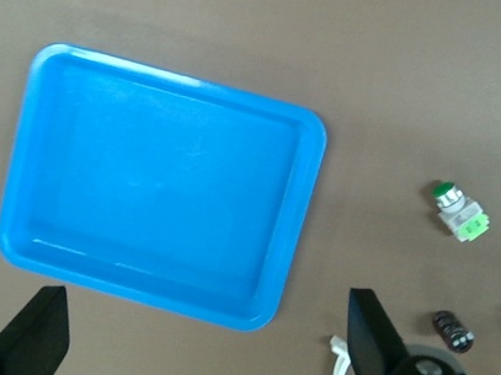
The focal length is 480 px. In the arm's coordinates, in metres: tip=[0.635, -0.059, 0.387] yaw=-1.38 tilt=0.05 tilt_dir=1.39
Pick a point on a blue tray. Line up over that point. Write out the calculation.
Blue tray: at (158, 188)
Spot straight below the gripper: (244, 165)
Gap right in the picture ≈ -0.101 m
Gap up in the picture ≈ -0.026 m
Picture right, in the arm's axes = (cos(yaw), sin(yaw)) = (cos(-1.38), sin(-1.38)) = (0.190, -0.982)
Picture up, in the arm's axes = (-sin(yaw), cos(yaw)) = (0.982, 0.190)
Move = gap right * picture right + gap up * picture up = -0.101 * (0.190, -0.982) + (-0.026) * (0.982, 0.190) = (-0.045, 0.094) m
New position = tip + move = (0.635, -0.059) + (-0.045, 0.094) = (0.590, 0.035) m
Length of the move = sqrt((-0.045)^2 + 0.094^2) = 0.104 m
Lined up already (within 0.02 m)? 0.104 >= 0.02, so no
